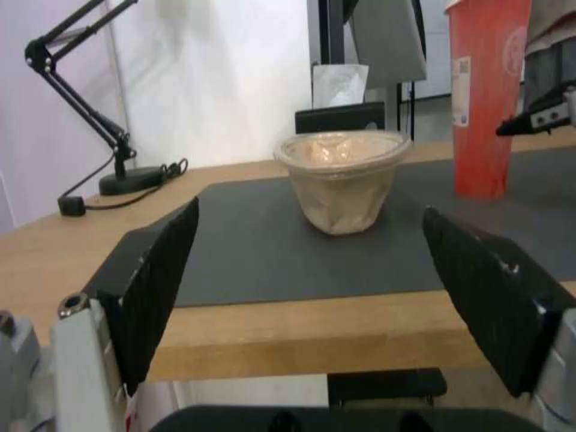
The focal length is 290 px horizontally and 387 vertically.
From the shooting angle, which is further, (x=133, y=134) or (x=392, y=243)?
(x=133, y=134)

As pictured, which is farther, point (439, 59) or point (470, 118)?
point (439, 59)

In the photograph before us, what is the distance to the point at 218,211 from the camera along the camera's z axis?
440mm

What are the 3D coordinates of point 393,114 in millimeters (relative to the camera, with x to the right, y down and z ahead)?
(956, -696, 2623)

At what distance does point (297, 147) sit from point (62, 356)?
35.7 centimetres

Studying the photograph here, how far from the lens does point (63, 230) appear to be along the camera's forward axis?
1.478 feet

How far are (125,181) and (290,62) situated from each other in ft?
1.52

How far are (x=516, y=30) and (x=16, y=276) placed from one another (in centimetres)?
57.4

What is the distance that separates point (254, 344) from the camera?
19.7 cm

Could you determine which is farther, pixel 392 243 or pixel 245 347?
pixel 392 243

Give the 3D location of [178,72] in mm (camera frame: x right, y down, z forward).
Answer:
(-301, -303, 809)

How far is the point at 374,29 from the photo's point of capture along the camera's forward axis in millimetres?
1756

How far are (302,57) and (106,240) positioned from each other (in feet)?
1.93

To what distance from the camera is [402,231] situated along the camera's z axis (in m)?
0.31

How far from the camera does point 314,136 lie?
43.2 centimetres

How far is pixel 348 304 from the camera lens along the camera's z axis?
0.705ft

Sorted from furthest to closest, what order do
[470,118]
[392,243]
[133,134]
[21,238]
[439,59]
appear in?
[439,59] > [133,134] > [21,238] > [470,118] > [392,243]

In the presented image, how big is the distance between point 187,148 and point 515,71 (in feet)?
2.49

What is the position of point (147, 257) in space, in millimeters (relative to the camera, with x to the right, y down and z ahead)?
(-42, 9, 88)

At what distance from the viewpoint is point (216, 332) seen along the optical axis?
20.7 centimetres

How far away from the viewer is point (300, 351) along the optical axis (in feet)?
0.64

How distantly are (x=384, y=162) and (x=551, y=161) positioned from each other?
1.322 ft

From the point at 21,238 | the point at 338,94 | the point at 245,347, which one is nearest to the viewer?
the point at 245,347
